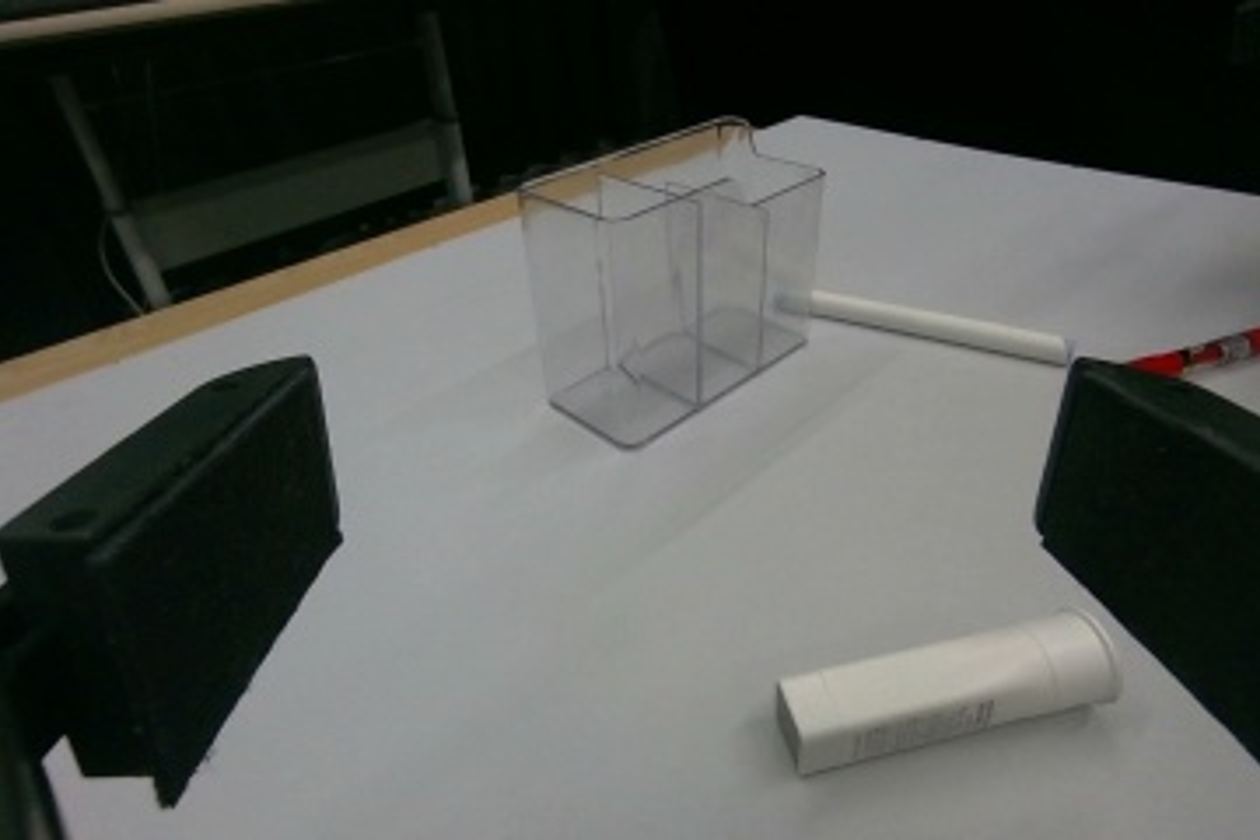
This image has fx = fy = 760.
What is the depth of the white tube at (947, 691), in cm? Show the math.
Actual span ≈ 2.3 cm
Edge pixels: (936, 645), (957, 733)
Apparent span = sqrt((957 - 936)^2 + (733 - 645)^2) = 90 px
Depth = focal length * actual span / apparent span = 760 * 2.3 / 90 = 19.4 cm
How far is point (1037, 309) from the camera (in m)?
0.40
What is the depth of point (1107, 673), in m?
0.20
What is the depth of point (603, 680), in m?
0.23
